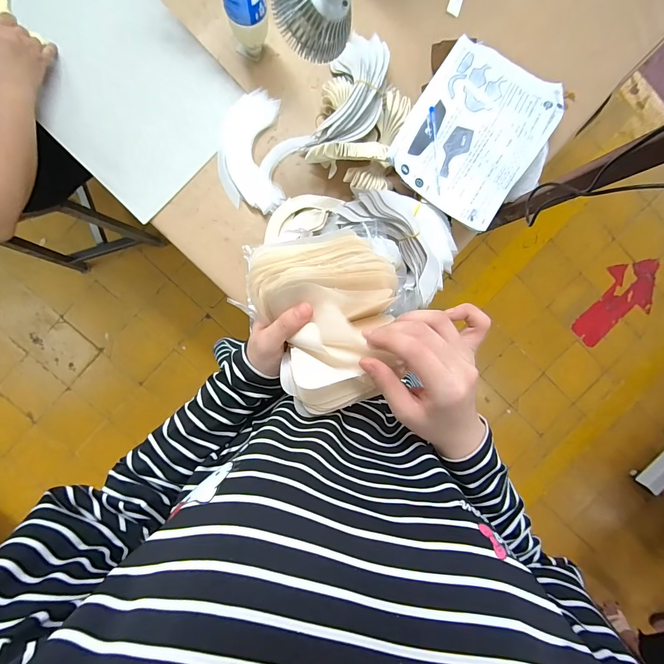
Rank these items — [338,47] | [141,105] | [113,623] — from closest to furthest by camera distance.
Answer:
[113,623] < [338,47] < [141,105]

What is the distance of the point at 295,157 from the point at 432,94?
0.252 metres

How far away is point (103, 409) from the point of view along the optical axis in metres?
1.373

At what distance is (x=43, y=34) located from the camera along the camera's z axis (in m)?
0.581

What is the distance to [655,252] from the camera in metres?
1.458

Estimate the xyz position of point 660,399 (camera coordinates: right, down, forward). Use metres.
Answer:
(1.395, 0.289, 1.488)

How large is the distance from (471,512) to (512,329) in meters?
1.387

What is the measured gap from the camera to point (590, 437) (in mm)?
1510

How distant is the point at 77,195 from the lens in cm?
118.0

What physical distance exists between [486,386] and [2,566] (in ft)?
4.966

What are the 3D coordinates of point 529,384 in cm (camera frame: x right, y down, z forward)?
(83.5, 22.1, 147.7)

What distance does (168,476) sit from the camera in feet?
1.080

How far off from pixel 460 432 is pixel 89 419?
1.533m

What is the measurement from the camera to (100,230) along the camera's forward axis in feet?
3.960

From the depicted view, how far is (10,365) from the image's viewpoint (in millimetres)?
1303

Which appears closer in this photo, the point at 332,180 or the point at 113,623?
the point at 113,623

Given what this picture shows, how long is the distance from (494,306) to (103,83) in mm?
1382

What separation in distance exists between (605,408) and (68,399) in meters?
2.196

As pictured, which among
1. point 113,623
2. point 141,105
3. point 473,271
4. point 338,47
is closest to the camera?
point 113,623

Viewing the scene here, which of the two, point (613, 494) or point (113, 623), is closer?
point (113, 623)

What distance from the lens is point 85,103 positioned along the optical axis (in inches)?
23.67

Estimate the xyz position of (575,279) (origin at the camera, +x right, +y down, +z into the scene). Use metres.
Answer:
(1.003, -0.216, 1.442)
